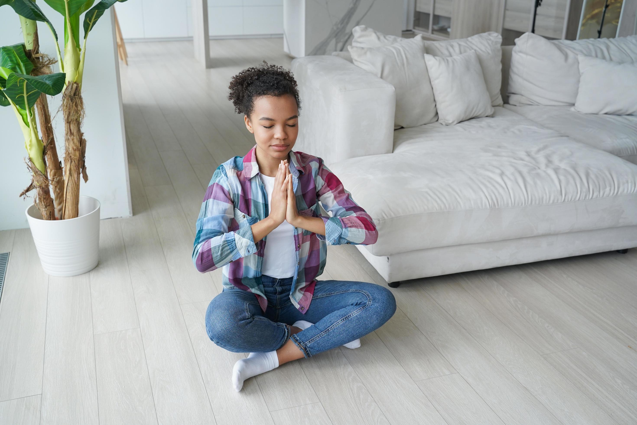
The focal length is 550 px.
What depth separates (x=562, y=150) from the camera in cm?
237

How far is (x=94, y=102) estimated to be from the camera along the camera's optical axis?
94.3 inches

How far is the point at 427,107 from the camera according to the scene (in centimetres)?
275

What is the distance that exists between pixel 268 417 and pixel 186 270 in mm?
873

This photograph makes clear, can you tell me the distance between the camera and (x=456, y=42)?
2982 millimetres

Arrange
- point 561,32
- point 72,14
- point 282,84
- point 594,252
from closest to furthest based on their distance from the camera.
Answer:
point 282,84, point 72,14, point 594,252, point 561,32

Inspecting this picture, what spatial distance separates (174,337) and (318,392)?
0.52m

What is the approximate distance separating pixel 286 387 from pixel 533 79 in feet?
7.60

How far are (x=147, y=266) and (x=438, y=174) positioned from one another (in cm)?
119

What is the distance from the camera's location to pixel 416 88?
8.87ft

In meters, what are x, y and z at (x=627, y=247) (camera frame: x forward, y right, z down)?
(2.33, 1.30, 0.15)

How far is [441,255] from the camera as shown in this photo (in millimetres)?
2059

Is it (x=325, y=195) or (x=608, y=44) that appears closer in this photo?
(x=325, y=195)

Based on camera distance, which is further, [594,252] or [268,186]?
[594,252]

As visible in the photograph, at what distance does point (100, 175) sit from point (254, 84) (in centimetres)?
133

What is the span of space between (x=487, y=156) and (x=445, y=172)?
0.27 metres

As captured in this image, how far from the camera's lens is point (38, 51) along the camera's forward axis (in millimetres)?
1953

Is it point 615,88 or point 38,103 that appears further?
point 615,88

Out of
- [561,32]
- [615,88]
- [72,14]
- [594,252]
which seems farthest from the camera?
[561,32]

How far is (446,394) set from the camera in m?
1.56

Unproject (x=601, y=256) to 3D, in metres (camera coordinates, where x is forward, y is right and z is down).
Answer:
(2.37, 1.21, 0.19)

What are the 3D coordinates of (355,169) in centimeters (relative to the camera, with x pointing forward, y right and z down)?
(221, 15, -17)

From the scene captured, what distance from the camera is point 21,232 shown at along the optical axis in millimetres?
2438
